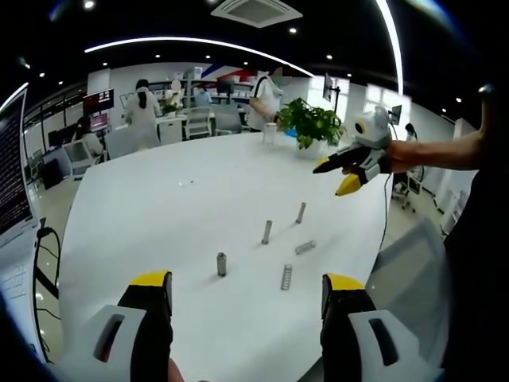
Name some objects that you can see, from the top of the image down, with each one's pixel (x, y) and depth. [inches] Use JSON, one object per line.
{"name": "computer monitor", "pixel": [328, 83], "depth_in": 63.9}
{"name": "computer monitor", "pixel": [226, 85], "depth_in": 133.0}
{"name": "green potted plant", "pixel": [168, 108], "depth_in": 112.6}
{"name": "office chair", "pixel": [227, 118], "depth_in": 88.3}
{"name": "office chair", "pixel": [198, 122], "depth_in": 107.7}
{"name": "green potted plant", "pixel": [312, 126], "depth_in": 29.5}
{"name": "metal cylinder", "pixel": [265, 240], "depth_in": 13.7}
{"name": "metal cylinder", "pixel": [311, 244], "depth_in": 13.6}
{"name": "metal cylinder", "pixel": [221, 257], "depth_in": 9.8}
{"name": "metal cylinder", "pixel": [286, 279], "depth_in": 10.8}

